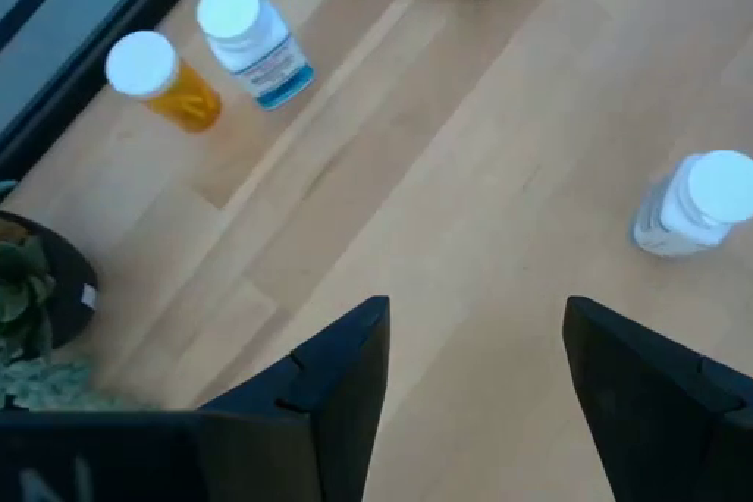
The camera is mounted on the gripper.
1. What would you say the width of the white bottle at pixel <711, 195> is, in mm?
Approximately 43 millimeters.
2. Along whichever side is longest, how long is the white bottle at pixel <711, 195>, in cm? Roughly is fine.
Approximately 8 centimeters.
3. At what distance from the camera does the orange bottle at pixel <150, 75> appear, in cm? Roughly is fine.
Approximately 30 centimeters.
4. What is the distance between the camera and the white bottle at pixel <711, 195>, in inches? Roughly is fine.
Approximately 9 inches.
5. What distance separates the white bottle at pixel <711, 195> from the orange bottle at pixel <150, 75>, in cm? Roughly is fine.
Approximately 34 centimeters.
